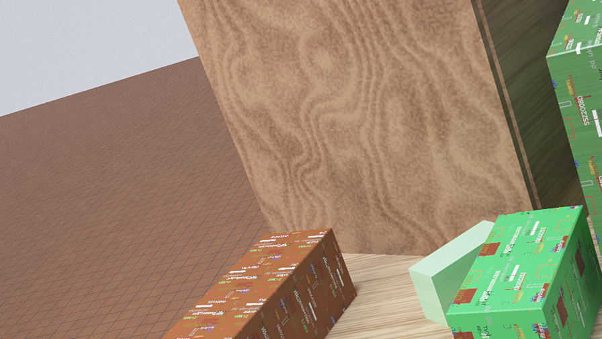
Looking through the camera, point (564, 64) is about 56.9 centimeters away.
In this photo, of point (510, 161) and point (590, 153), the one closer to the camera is point (590, 153).
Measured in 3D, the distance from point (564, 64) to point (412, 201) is 26.5 centimeters.
